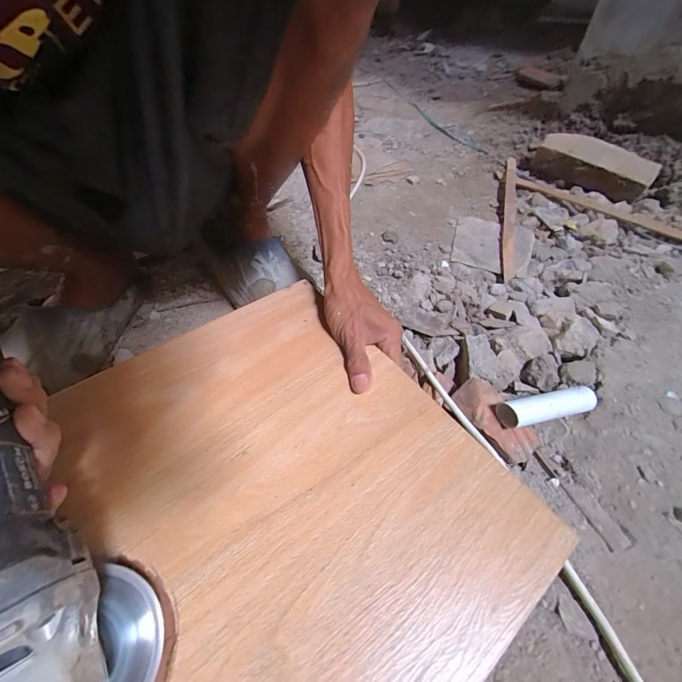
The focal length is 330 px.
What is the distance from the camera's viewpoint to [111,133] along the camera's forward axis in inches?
10.89

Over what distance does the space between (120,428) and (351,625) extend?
25.6 centimetres

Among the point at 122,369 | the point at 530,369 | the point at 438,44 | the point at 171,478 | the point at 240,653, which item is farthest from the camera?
the point at 438,44

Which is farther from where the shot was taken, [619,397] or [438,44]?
[438,44]

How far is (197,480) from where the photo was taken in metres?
0.28

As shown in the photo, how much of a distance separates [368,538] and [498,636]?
4.14 inches

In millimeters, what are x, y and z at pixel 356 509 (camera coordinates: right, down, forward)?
(13, 140, 276)

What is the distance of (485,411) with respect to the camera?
40.4 centimetres

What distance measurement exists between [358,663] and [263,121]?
1.329ft

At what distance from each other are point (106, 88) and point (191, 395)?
10.29 inches

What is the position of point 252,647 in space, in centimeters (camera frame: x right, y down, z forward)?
(-5.9, 20.3, 22.0)

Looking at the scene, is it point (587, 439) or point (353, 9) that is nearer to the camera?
point (353, 9)

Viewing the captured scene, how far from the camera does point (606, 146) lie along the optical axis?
2.645ft

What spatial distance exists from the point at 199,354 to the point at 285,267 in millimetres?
206

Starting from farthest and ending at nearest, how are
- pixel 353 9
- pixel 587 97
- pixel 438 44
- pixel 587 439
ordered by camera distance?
pixel 438 44, pixel 587 97, pixel 587 439, pixel 353 9

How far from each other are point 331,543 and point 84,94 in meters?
0.40

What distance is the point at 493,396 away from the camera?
1.356 feet

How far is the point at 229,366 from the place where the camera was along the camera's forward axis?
361 mm

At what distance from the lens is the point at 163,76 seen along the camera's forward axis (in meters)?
0.22

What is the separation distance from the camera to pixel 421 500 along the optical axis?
0.930 ft

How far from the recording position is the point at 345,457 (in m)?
0.30

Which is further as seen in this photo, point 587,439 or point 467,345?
point 467,345

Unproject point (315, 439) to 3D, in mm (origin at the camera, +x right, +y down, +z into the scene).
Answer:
(-24, 93, 313)
